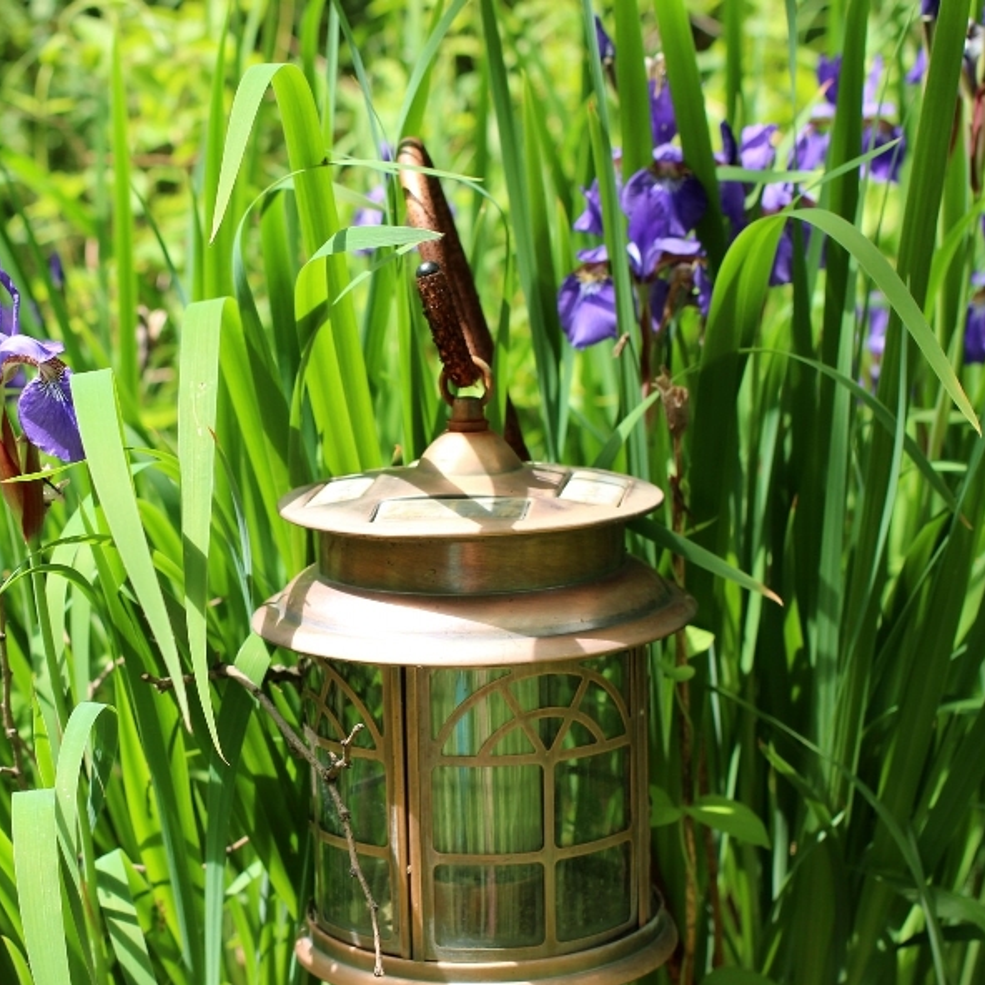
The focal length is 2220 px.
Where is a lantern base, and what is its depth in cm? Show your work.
Pixel: (488, 975)
Opposite edges: (315, 975), (671, 952)
Size in pixels = √((671 - 315)² + (975 - 952)²) = 357 px
Real size ≈ 12.4 cm
Depth = focal length · real size / size in pixels = 2220 · 12.4 / 357 = 77.1 cm
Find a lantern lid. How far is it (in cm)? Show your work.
Pixel: (471, 563)
Opposite edges: (255, 613), (681, 589)
Size in pixels = √((681 - 255)² + (613 - 589)²) = 427 px
Real size ≈ 14.3 cm
Depth = focal length · real size / size in pixels = 2220 · 14.3 / 427 = 74.3 cm
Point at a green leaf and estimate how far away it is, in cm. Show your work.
Pixel: (198, 476)
Opposite edges: (198, 303), (218, 756)
Size in pixels = √((218 - 198)² + (756 - 303)²) = 453 px
Real size ≈ 14.3 cm
Depth = focal length · real size / size in pixels = 2220 · 14.3 / 453 = 70.1 cm
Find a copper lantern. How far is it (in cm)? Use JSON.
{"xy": [481, 726], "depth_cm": 76.4}
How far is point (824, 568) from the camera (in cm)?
83.0
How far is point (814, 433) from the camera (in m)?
0.84
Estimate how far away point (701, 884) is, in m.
0.89
